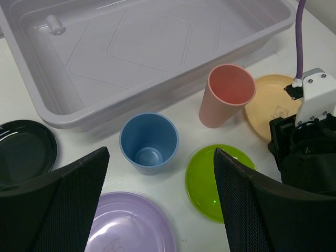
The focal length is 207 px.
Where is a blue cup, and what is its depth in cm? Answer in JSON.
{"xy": [148, 142], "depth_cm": 41.0}
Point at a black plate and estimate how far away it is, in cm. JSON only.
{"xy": [24, 152], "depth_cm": 39.4}
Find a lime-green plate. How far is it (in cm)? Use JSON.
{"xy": [210, 181], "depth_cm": 41.0}
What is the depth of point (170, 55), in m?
0.528
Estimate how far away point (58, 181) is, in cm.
8.4
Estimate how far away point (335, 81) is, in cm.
26.9
